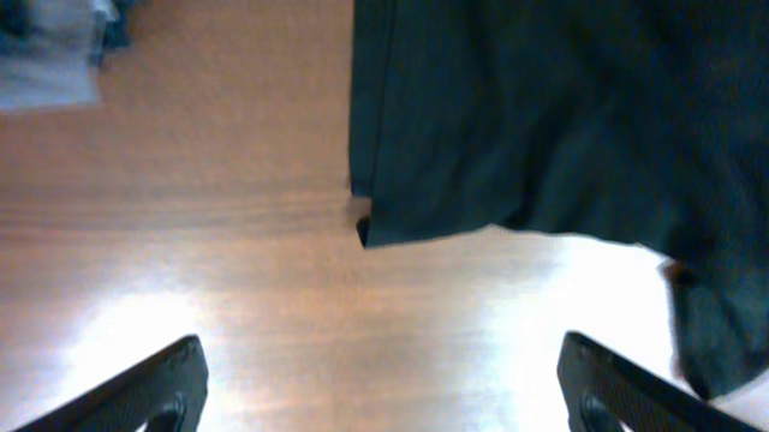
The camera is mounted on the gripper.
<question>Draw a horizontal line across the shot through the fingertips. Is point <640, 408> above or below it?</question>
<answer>below</answer>
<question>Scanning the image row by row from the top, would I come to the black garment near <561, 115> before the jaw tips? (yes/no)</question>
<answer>yes</answer>
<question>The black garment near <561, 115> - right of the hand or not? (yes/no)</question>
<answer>yes</answer>
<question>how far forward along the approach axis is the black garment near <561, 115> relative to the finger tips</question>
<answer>22.8 centimeters</answer>
